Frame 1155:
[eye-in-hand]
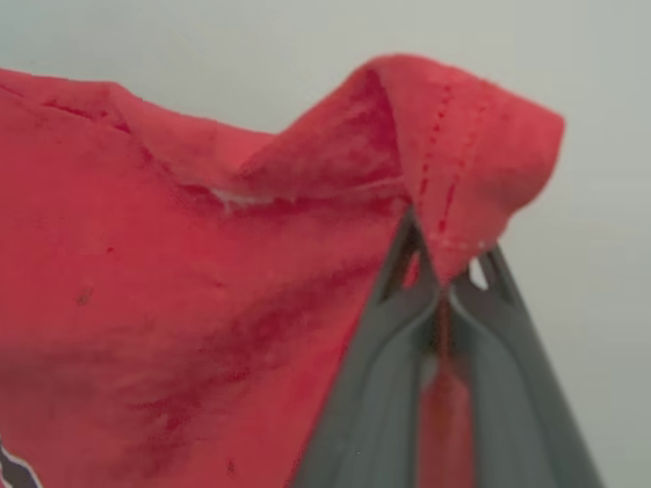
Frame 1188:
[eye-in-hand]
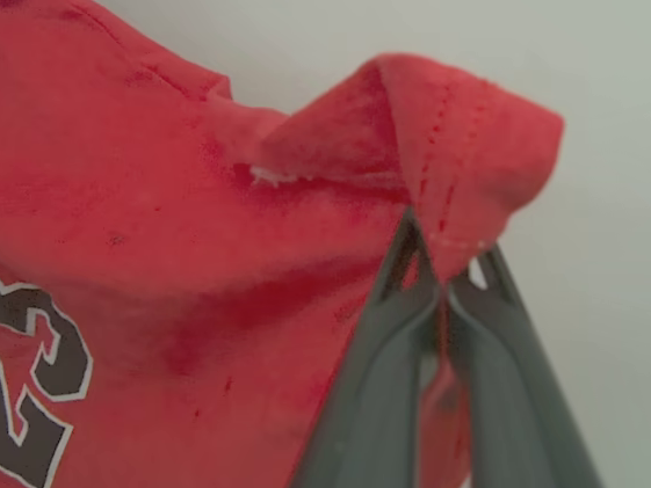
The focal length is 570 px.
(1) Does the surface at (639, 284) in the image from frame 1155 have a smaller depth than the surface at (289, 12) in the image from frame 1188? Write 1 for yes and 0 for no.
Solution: 0
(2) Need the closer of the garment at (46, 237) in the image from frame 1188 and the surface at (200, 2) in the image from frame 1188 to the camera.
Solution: the garment at (46, 237) in the image from frame 1188
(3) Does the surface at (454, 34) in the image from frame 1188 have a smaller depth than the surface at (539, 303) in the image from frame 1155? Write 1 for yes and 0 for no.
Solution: 1
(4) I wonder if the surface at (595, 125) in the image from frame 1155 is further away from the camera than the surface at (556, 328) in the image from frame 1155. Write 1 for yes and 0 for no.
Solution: 0
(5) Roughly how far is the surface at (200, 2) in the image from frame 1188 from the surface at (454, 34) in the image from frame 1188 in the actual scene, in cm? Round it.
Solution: 13 centimetres
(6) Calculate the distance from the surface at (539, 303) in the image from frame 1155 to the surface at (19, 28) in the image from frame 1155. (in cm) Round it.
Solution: 46 centimetres
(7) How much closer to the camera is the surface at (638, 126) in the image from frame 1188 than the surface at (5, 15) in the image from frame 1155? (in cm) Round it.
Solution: 29 centimetres
